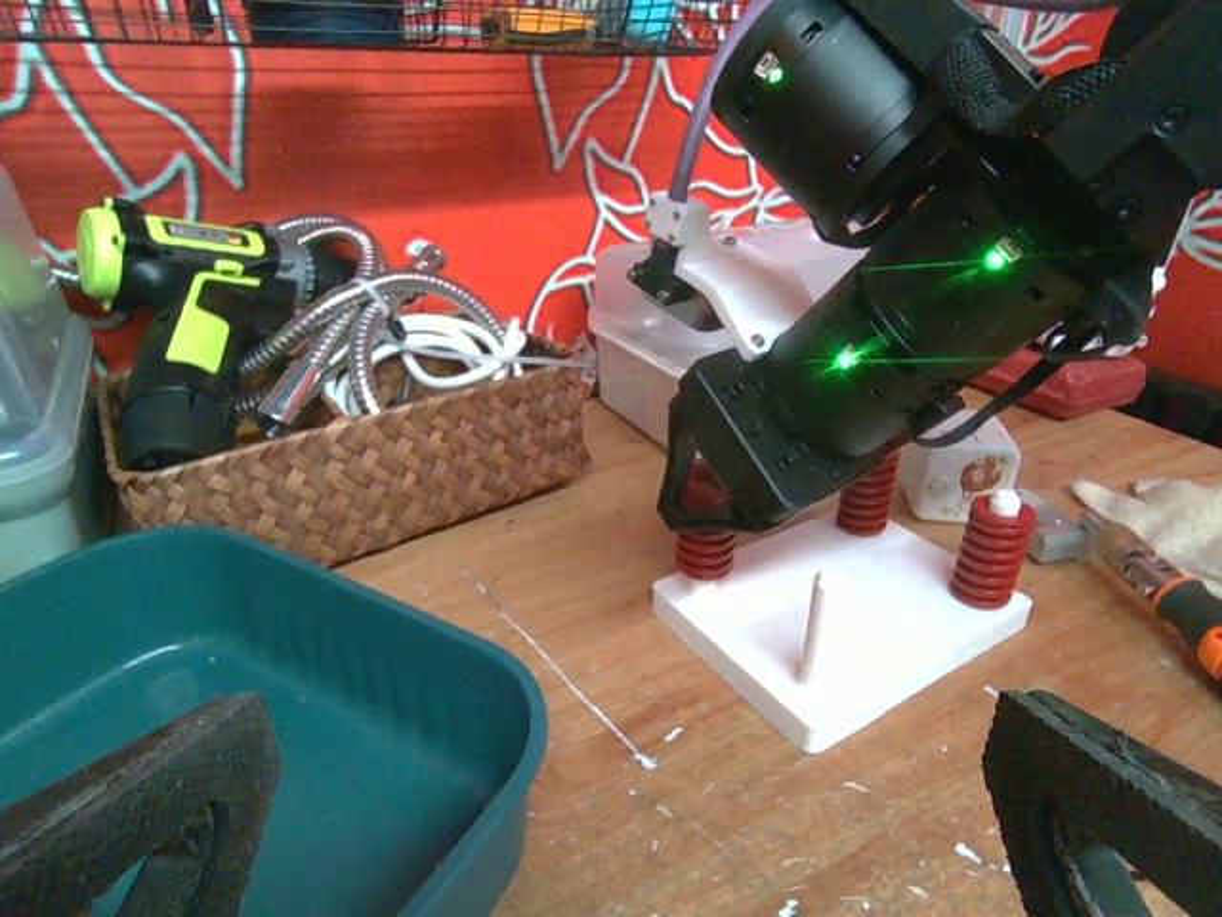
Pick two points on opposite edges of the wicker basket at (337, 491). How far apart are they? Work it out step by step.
Actual size ≈ 26.2 cm
Edges: (109, 472), (588, 463)
Size in pixels = √((588 − 109)² + (472 − 463)²) = 479 px
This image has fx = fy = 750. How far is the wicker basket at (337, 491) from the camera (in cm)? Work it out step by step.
Distance from the camera = focal length × actual size ÷ size in pixels = 750 × 26.2 ÷ 479 = 41.0 cm
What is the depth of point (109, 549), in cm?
32.5
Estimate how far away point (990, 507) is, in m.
0.358
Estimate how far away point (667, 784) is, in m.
0.298
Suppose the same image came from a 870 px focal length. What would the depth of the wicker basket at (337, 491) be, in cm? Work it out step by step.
Distance from the camera = focal length × actual size ÷ size in pixels = 870 × 26.2 ÷ 479 = 47.6 cm
